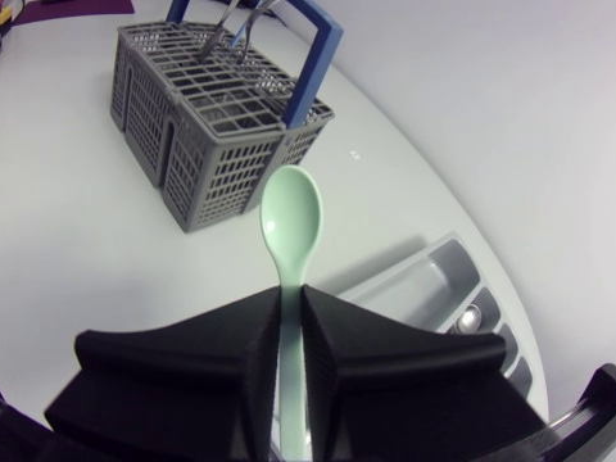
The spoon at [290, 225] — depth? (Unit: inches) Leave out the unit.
4.1
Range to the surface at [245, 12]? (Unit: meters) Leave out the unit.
0.809
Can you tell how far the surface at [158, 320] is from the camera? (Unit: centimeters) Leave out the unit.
20.3
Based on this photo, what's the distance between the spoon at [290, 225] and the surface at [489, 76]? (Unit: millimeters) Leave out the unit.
663
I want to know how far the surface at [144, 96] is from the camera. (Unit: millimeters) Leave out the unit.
221
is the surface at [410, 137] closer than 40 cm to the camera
no
